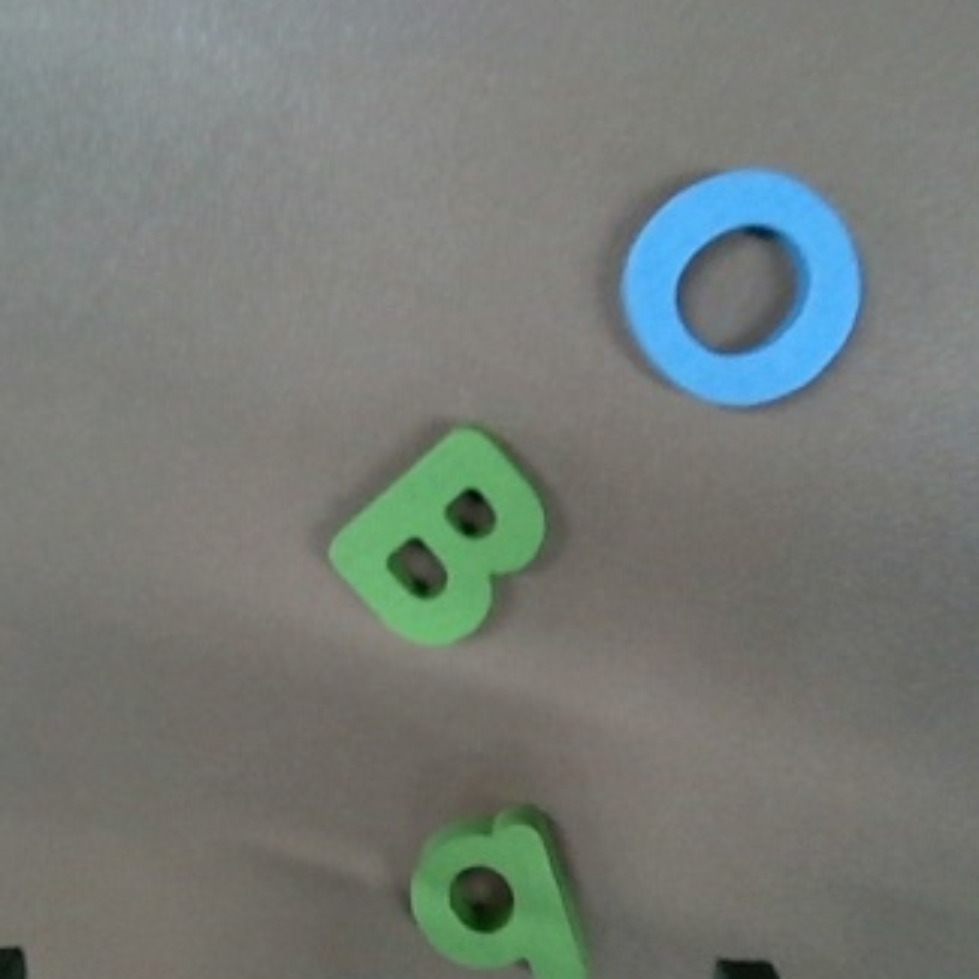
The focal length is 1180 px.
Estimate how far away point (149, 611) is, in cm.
19.3
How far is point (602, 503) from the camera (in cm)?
18.3
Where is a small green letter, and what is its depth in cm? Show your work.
Position in the image: (491, 898)
Endpoints: (425, 934), (571, 896)
Size in the image = sqrt((571 - 425)**2 + (934 - 896)**2) = 151 px
True size ~ 2.5 cm
Depth = focal length * true size / size in the image = 1180 * 2.5 / 151 = 19.5 cm
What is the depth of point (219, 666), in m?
0.194
